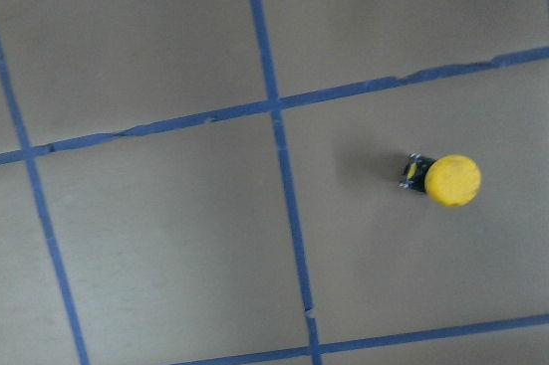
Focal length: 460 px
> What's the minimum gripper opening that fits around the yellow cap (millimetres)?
About 38 mm
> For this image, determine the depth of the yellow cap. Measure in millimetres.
About 335 mm
